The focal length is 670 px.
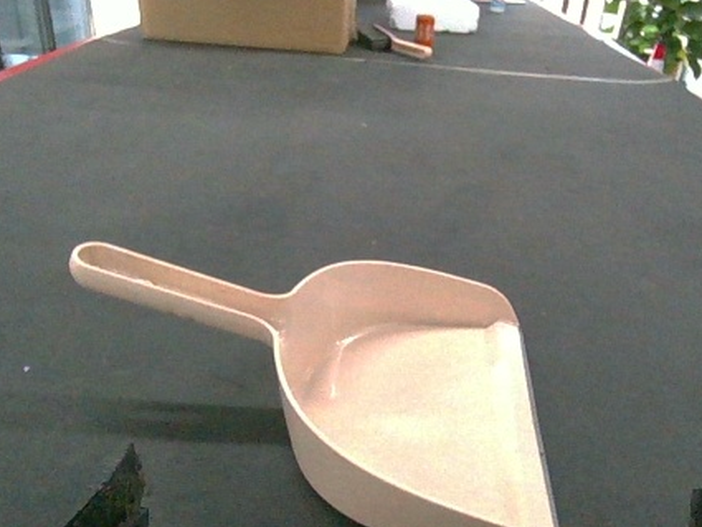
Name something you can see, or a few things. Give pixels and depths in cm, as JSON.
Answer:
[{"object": "tray", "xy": [407, 394], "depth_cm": 43.0}]

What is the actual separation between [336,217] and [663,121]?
0.728 metres

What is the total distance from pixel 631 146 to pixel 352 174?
452 mm

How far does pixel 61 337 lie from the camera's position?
18.72 inches

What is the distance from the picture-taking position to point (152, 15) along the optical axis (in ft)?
4.936

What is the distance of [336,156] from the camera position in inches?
34.57

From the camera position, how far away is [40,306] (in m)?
0.512

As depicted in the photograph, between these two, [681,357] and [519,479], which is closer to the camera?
[519,479]

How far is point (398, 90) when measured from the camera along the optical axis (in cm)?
122.5

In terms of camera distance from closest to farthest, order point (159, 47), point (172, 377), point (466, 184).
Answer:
point (172, 377) → point (466, 184) → point (159, 47)

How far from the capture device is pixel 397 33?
1833mm

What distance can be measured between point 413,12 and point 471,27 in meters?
0.170

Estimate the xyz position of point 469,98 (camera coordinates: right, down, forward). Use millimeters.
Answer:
(214, -295, 1200)

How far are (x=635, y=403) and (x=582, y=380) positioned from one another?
3.8 centimetres

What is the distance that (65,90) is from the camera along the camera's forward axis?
43.60 inches

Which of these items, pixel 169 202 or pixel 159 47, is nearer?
pixel 169 202

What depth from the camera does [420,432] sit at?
400mm

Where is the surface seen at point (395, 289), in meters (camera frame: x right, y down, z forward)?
(0.033, 0.020, 0.484)
